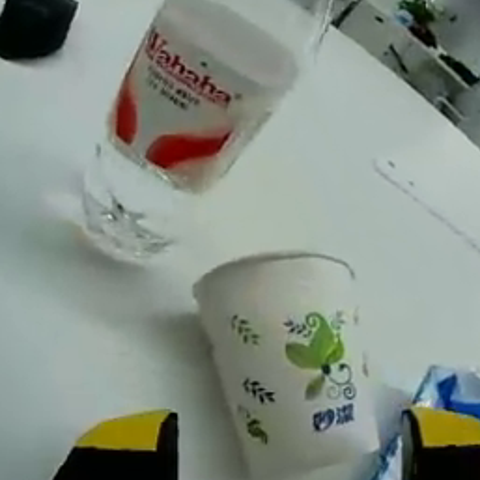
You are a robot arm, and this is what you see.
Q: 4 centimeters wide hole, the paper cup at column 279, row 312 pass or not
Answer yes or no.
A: no
